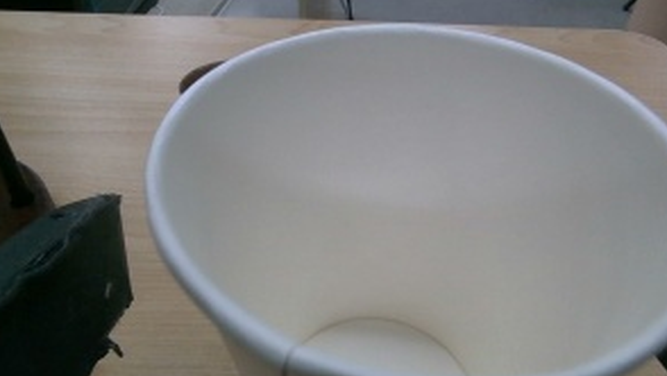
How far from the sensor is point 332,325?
0.149 metres

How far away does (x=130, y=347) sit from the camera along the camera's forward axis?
0.144 m

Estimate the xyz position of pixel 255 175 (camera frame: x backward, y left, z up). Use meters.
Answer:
(-0.098, 0.015, 0.002)

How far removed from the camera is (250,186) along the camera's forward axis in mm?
97

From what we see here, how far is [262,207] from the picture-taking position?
10.3cm

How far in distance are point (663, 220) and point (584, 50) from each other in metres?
0.261

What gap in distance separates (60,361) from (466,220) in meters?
0.085

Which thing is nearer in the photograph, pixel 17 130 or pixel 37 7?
pixel 17 130

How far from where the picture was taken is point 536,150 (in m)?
0.095

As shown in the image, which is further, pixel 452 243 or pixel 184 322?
pixel 184 322

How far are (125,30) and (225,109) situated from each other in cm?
26.3

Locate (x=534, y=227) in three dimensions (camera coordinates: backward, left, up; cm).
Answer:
(-9.9, -4.0, -0.8)

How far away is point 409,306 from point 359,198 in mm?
43

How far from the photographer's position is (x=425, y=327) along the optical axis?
0.477 feet

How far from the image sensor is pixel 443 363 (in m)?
0.141

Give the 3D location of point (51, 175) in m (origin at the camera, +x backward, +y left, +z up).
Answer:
(-0.203, 0.117, 0.005)

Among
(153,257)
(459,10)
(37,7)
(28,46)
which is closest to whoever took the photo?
(153,257)

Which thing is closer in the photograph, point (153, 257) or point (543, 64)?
point (543, 64)

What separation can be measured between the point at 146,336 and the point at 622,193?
13.0cm

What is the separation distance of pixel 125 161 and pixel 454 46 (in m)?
0.160

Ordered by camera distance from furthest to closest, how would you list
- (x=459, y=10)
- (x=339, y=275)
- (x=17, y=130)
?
1. (x=459, y=10)
2. (x=17, y=130)
3. (x=339, y=275)

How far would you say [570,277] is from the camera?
0.089 m

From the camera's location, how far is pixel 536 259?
0.327 feet
